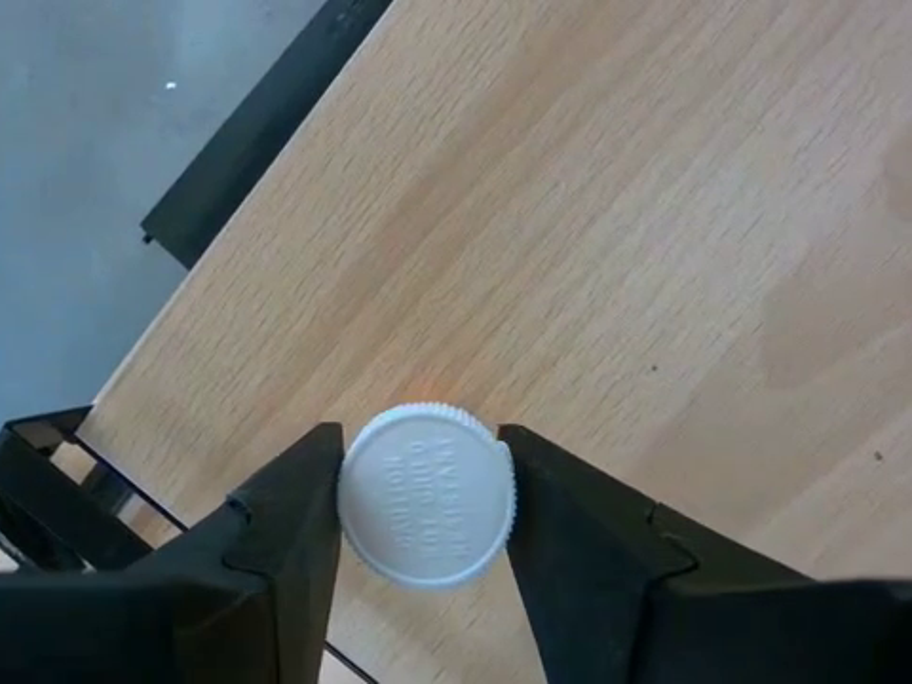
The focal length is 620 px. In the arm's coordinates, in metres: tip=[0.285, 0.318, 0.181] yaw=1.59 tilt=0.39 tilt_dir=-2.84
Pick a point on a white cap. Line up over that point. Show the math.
White cap: pixel (428, 468)
Spot straight below the gripper: (431, 454)
Gap right in the image ≈ 0.000 m
Gap up in the image ≈ 0.001 m
Image right, in the arm's axes = (cos(yaw), sin(yaw)) = (cos(1.59), sin(1.59)) = (-0.019, 1.000)
Image up, in the arm's axes = (-sin(yaw), cos(yaw)) = (-1.000, -0.019)
Move = gap right × image right + gap up × image up = 0.000 × (-0.019, 1.000) + 0.001 × (-1.000, -0.019) = (-0.001, 0.000) m
Target = tip + move = (0.285, 0.318) + (-0.001, 0.000) = (0.284, 0.318) m
Length of the move = √((-0.001)² + 0.000²) = 0.001 m
Lined up before moving (within 0.02 m)? 0.001 < 0.02, so yes
